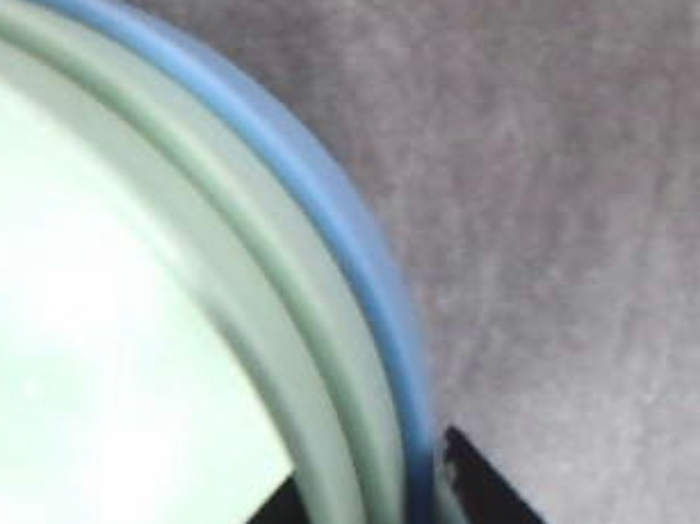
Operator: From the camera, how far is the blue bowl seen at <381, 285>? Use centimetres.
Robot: 12.5cm
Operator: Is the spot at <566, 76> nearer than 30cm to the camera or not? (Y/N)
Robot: Y
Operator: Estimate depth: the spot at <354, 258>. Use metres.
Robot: 0.121m
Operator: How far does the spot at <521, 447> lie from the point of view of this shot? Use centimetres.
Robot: 18.5cm
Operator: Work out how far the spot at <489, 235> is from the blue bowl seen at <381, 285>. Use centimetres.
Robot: 6.4cm
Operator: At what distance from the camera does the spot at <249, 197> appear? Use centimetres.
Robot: 10.6cm
